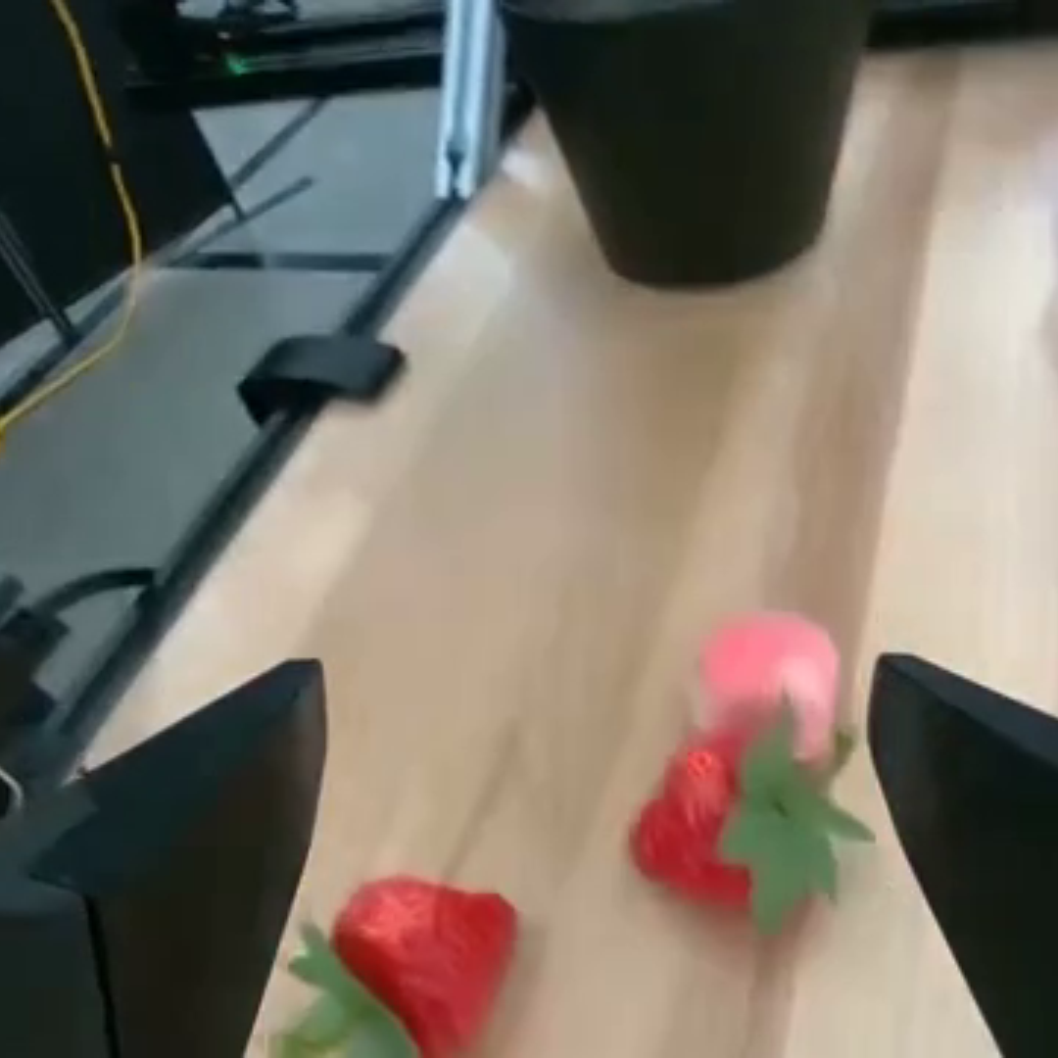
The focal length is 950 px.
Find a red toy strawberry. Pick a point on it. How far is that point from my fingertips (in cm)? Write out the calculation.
Where the fingertips would meet: pixel (594, 696), depth ≈ 10.9 cm
Red toy strawberry: pixel (404, 971), depth ≈ 16.4 cm
Ahead = object depth - fingertip depth = 16.4 - 10.9 = 5.5 cm
Right of the fingertips ≈ -2.8 cm
Down from the fingertips ≈ 5.7 cm
Straight-line distance = sqrt(ahead^2 + right^2 + down^2) = sqrt(5.5^2 + (-2.8)^2 + 5.7^2) = 8.4 cm
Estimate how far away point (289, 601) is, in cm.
26.8
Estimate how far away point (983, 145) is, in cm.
34.1
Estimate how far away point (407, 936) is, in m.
0.167
